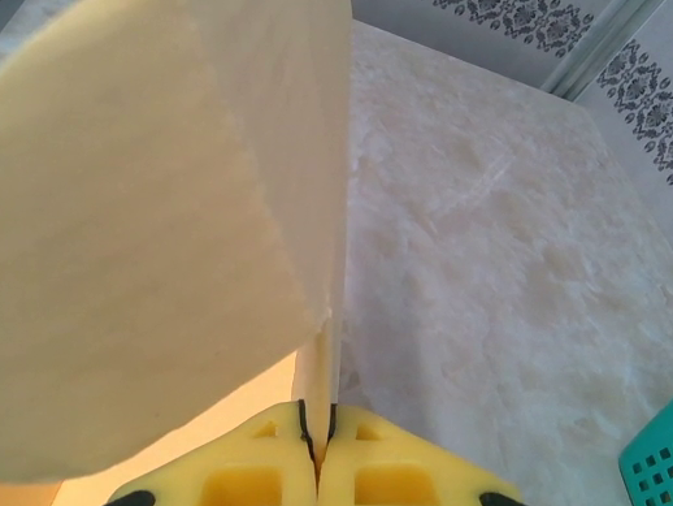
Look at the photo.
distance camera the surface at [659, 9]
(Unit: cm) Round it.
Answer: 68 cm
What distance separates the surface at [374, 389] from the camera in cm? Round it.
Answer: 32 cm
What distance separates the surface at [626, 177] from the surface at [374, 389] in cm? Round it.
Answer: 53 cm
Check whether the distance from the camera to the surface at [424, 449] is below 4.6 cm. Return a boolean.
Answer: false
Can you tell how far the surface at [567, 390] is from the camera in cm? Round it.
Answer: 39 cm
